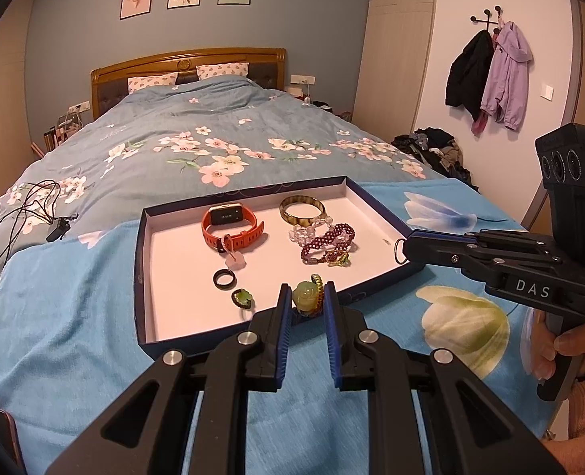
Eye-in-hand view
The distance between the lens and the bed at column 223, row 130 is 34 in.
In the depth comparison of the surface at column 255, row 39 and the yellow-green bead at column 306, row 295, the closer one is the yellow-green bead at column 306, row 295.
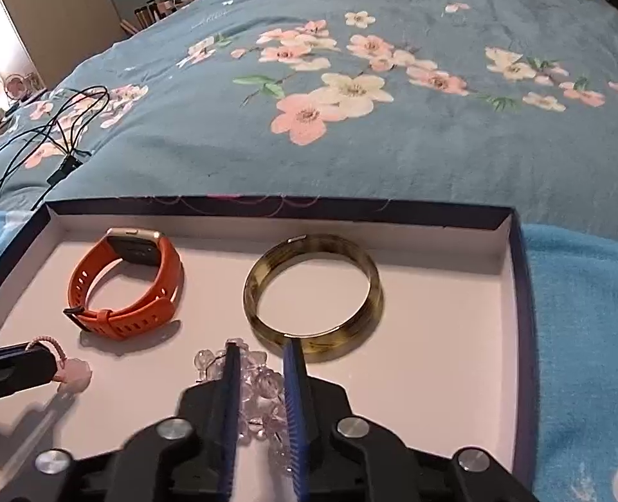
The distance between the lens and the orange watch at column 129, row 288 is 8 in.
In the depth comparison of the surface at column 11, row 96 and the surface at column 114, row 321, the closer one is the surface at column 114, row 321.
